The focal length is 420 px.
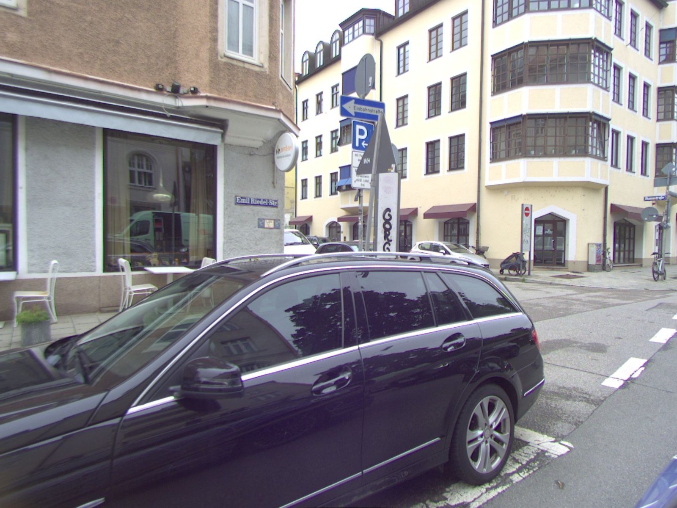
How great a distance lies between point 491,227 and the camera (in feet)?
68.8

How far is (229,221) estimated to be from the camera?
8727 mm

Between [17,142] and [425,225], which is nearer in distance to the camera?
[17,142]

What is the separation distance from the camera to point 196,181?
898cm

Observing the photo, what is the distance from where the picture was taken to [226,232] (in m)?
8.71

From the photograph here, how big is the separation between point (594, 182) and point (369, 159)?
17.8 m

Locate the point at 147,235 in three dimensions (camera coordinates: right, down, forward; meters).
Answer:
(-5.80, -0.54, 12.92)

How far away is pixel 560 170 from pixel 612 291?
25.5 ft

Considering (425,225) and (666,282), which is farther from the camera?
(425,225)

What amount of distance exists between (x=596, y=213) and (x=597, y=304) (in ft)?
38.8

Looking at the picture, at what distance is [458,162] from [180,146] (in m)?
16.8

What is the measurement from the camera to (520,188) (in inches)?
772

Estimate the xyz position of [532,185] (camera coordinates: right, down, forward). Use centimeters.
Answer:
(905, -307, 1929)

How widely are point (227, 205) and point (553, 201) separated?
636 inches

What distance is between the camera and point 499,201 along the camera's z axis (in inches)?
807

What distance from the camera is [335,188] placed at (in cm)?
3251

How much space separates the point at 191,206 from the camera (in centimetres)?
887

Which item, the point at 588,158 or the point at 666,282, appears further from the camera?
the point at 588,158

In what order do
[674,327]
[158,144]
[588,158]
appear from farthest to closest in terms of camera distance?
[588,158] → [158,144] → [674,327]

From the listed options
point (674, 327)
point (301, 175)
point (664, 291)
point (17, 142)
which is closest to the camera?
point (17, 142)

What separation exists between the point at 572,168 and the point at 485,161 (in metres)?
4.03

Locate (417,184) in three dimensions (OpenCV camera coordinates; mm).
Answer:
(4756, -4031, 25109)

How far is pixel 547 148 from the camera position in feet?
61.8
